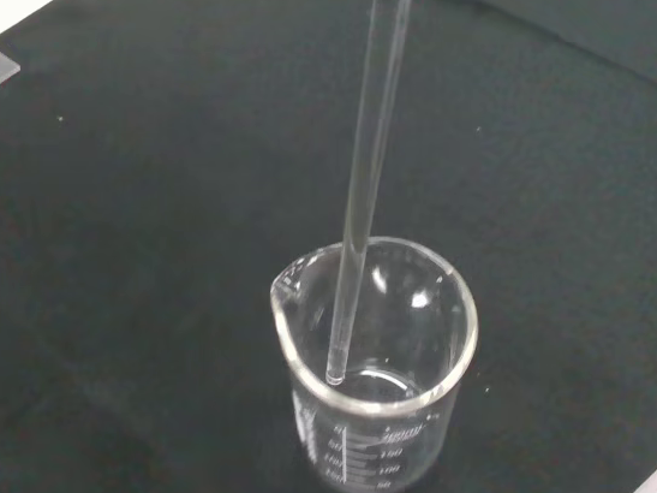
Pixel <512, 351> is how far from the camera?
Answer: Looks like 35.1 centimetres.
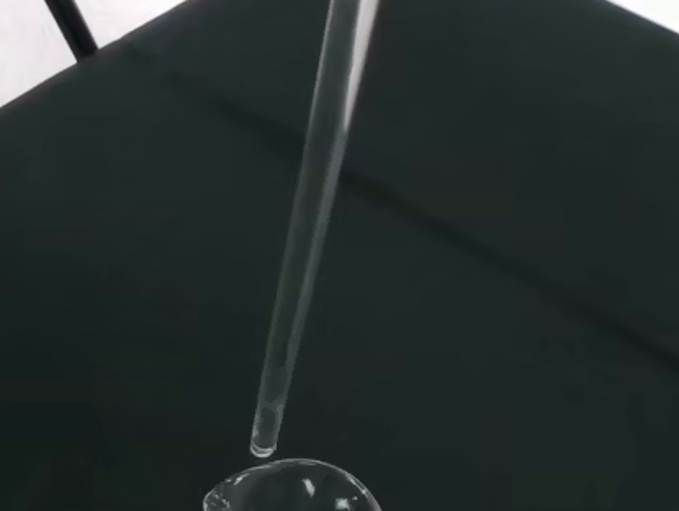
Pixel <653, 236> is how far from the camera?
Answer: Looks like 68.1 centimetres.
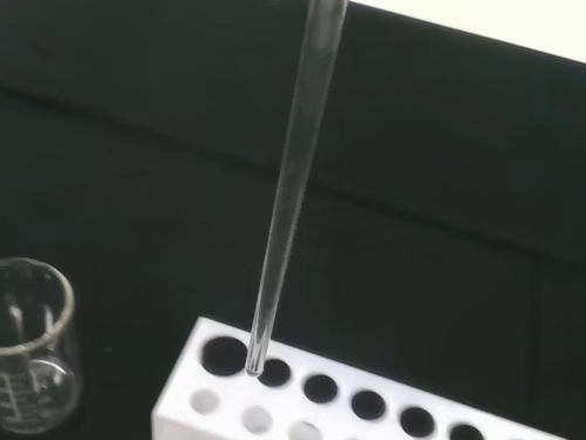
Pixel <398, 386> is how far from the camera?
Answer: Looks like 42.8 centimetres.
